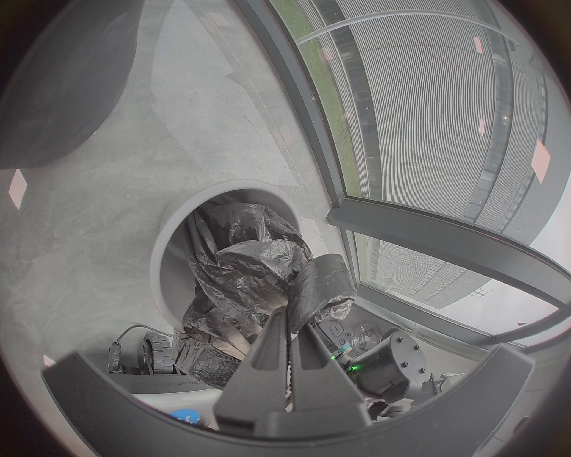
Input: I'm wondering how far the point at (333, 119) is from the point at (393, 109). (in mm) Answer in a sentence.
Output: A straight line from the point at (393, 109) to the point at (333, 119) would be 221 millimetres long.
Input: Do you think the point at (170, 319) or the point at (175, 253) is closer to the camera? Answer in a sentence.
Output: Of the two, the point at (170, 319) and the point at (175, 253), the one nearest the camera is the point at (170, 319).
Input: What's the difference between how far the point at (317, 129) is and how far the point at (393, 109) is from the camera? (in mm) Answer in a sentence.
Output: The difference in camera distance, the point at (317, 129) minus the point at (393, 109), is 168 millimetres.
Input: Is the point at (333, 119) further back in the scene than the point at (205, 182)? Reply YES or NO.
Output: YES.
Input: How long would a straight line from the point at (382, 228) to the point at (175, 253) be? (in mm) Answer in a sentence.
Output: The real-world distance between the point at (382, 228) and the point at (175, 253) is approximately 734 millimetres.
